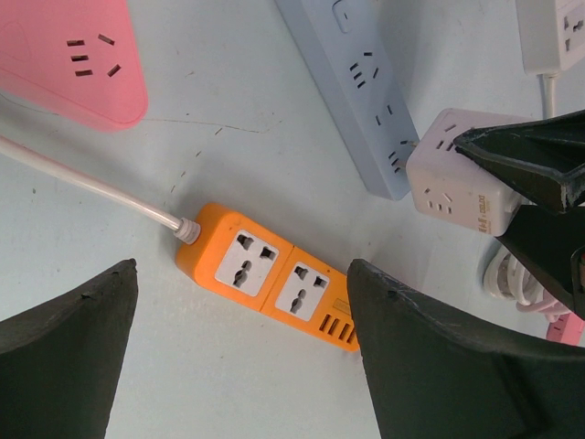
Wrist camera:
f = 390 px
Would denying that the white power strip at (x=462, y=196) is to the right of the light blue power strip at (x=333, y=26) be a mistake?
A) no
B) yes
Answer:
B
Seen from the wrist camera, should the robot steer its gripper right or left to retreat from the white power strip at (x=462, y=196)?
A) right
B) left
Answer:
B
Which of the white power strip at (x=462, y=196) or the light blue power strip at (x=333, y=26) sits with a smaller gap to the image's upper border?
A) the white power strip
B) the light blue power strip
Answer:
B
